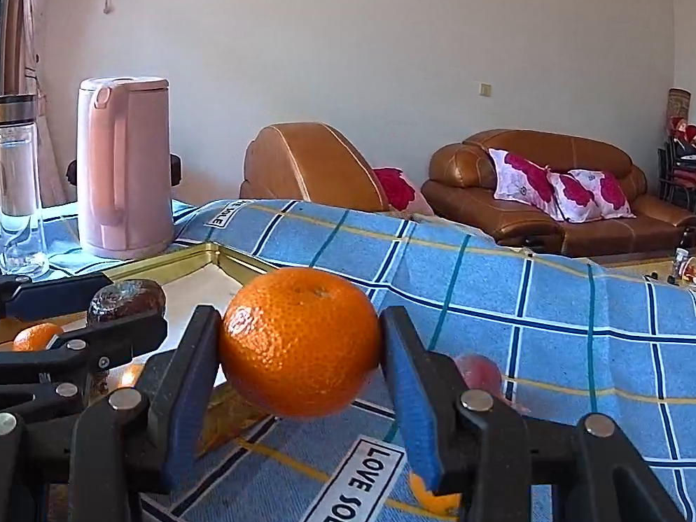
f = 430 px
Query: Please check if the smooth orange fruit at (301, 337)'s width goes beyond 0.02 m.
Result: yes
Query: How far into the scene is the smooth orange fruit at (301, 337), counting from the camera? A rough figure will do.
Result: around 10 cm
